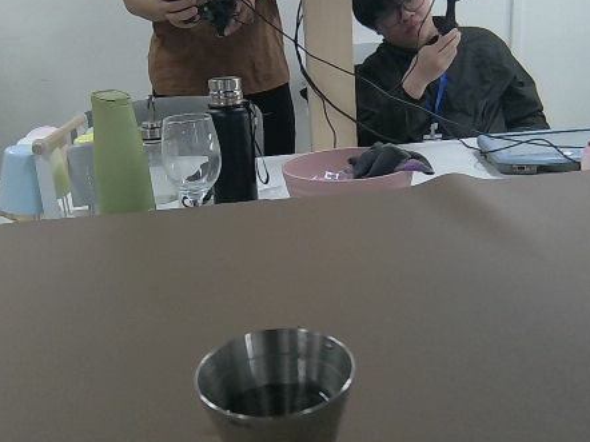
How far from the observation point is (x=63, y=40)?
2.418 metres

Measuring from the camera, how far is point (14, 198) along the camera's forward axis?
2.774ft

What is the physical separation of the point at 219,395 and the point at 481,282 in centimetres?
34.8

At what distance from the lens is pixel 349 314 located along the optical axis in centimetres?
45.8

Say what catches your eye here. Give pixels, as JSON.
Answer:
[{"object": "jigger", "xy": [274, 419]}]

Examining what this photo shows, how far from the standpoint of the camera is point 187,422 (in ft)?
1.148

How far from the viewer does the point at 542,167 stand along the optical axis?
1.119m

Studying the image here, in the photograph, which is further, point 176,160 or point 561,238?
point 176,160

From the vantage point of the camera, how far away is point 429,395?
1.170 feet

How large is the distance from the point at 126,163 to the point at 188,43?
3.147 feet

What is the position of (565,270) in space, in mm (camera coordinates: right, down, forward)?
(218, 40, 500)

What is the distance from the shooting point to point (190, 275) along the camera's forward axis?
1.789 ft

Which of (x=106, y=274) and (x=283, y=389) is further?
(x=106, y=274)

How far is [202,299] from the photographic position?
19.58 inches

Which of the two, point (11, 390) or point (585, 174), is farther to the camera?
point (585, 174)

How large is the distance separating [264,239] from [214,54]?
1.144 metres

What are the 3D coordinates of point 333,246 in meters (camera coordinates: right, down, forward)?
(0.036, 0.024, 0.586)

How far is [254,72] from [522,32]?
1513 mm
